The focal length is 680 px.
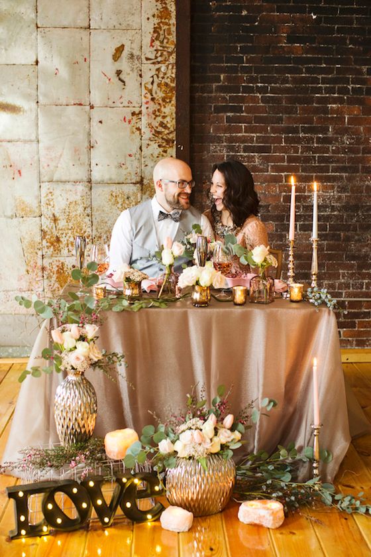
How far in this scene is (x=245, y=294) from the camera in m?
3.04

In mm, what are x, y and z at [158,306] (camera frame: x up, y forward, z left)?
(-125, 3016, 122)

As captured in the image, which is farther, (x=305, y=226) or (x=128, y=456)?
(x=305, y=226)

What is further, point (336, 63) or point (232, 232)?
point (336, 63)

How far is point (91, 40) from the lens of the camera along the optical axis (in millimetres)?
4785

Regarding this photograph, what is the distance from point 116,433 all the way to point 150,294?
2.41ft

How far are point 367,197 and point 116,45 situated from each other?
2.16 metres

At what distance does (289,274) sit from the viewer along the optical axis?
327 centimetres

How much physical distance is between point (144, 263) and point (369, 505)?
73.1 inches

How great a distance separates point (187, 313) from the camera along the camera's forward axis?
299 centimetres

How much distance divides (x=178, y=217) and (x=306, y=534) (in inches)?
77.7

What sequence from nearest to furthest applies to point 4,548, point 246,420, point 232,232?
point 4,548 < point 246,420 < point 232,232

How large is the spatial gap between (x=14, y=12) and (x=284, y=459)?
3.58 m

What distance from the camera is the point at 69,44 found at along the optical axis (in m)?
4.79

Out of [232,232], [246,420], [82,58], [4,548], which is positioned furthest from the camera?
[82,58]

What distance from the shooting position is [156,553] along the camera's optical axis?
2445 mm

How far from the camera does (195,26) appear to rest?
4.91 meters

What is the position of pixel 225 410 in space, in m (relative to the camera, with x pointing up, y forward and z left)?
(-0.57, 2.96, -0.17)

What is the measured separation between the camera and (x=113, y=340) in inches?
119

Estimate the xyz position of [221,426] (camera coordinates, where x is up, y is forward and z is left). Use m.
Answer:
(-0.59, 2.69, -0.14)

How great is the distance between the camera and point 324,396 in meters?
2.96

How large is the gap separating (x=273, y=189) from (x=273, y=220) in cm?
23

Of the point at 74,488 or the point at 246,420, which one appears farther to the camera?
the point at 246,420
